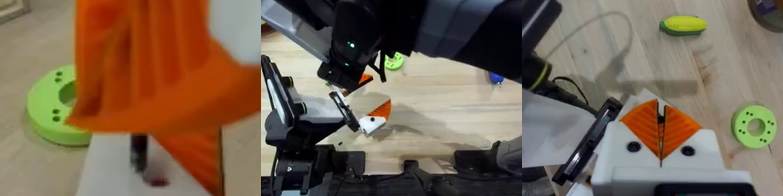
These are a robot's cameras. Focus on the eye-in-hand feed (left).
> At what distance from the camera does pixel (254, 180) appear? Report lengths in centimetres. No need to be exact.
35 centimetres
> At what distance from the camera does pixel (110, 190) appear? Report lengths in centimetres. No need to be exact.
16 centimetres
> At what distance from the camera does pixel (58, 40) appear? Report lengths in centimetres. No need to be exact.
50 centimetres
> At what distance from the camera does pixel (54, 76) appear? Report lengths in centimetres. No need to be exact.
42 centimetres
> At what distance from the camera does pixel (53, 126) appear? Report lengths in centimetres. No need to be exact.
38 centimetres
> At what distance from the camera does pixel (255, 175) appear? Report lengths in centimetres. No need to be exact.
35 centimetres
